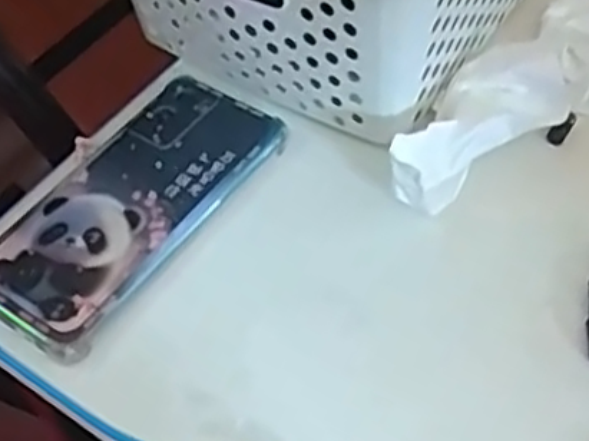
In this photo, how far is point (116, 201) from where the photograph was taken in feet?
1.469

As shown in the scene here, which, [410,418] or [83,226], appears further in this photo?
[83,226]

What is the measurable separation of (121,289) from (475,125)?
18.3cm

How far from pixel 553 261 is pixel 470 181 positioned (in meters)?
0.059

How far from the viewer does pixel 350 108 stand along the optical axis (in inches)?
18.00

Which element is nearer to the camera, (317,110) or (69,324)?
(69,324)

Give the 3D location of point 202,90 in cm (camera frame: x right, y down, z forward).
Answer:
(-5.0, -7.1, 49.5)

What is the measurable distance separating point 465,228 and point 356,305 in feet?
0.216

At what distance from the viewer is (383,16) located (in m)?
0.397

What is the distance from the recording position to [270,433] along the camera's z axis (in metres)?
0.379

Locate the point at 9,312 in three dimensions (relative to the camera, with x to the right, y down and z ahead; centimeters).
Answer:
(-12.9, 4.2, 41.0)

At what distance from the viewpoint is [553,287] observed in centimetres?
41.2

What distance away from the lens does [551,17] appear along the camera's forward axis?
1.725ft

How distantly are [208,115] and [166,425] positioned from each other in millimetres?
175

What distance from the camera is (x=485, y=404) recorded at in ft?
1.247

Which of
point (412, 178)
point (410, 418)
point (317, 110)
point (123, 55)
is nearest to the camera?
point (410, 418)

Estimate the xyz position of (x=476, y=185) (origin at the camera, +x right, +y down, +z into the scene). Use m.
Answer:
(0.089, -0.017, 0.450)

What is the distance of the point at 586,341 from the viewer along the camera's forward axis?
0.392m

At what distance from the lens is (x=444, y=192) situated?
0.440 meters

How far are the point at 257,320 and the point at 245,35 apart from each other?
149mm

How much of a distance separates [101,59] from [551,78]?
31.3cm

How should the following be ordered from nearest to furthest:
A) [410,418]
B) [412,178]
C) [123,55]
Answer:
[410,418]
[412,178]
[123,55]
